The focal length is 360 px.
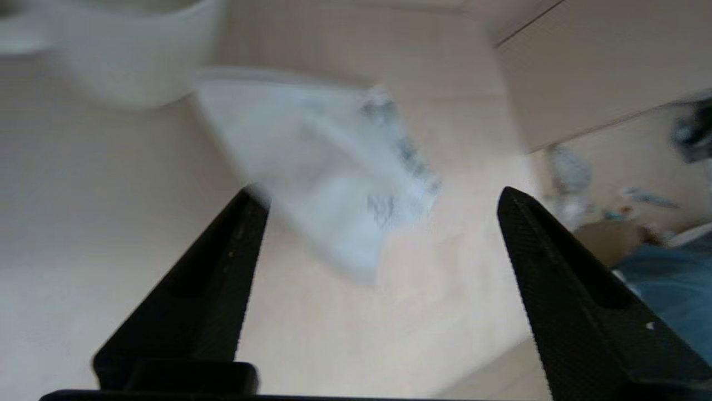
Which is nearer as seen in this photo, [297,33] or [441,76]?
[297,33]

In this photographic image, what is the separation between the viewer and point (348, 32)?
12.59 inches

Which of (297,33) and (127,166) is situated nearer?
(127,166)

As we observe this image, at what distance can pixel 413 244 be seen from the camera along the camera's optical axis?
12.19 inches

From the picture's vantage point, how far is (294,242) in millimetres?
262

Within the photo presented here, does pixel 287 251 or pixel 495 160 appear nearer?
pixel 287 251

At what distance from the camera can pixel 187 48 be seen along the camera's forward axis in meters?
0.236

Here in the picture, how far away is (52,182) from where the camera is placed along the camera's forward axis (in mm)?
201

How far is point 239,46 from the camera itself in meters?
0.270

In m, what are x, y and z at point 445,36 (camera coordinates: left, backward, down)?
(-0.092, -0.378, -0.174)

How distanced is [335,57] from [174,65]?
0.423 feet

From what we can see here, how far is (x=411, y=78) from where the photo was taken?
1.129 ft

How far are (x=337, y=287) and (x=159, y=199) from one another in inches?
5.33

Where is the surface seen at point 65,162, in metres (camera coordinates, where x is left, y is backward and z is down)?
(0.170, -0.206, -0.023)

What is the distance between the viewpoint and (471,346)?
31.9 centimetres

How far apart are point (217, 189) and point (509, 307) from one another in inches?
11.21

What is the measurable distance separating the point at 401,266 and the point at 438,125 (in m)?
0.143
